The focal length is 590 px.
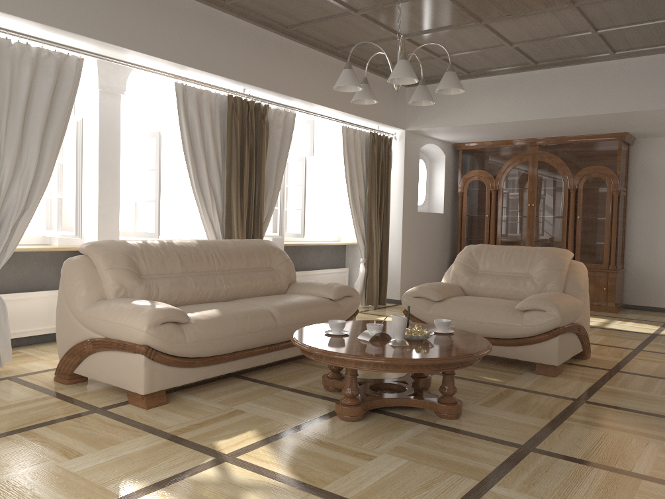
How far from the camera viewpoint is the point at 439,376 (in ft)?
13.5

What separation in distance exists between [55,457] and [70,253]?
282cm

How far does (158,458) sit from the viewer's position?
8.41 ft

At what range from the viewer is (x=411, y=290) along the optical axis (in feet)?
15.9

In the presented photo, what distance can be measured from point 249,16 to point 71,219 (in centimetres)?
237

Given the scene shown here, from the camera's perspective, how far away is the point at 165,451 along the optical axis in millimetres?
2652

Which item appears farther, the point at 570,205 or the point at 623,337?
the point at 570,205

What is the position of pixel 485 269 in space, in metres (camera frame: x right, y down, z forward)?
(1.32, 0.17, 5.08)

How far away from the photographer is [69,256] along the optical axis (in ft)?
16.4

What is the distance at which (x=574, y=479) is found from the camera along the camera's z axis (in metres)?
2.47

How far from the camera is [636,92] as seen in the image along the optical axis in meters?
6.08

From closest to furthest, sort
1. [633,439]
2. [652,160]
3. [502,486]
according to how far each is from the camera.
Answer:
[502,486] < [633,439] < [652,160]

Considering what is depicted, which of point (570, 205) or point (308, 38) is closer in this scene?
point (308, 38)

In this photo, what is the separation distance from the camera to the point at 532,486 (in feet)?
7.85

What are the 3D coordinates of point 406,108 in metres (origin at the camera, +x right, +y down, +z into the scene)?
(0.97, -1.85, 7.68)

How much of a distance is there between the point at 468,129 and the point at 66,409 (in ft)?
19.3

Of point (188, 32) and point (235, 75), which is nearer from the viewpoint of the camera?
point (188, 32)

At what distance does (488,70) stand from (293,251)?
3.19m

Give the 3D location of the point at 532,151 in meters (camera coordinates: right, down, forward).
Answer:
(2.78, -1.35, 8.14)

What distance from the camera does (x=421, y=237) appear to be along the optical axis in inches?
323

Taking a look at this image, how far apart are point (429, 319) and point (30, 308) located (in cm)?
317

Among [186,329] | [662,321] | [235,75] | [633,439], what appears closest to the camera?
[633,439]

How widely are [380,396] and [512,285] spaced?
2026 mm
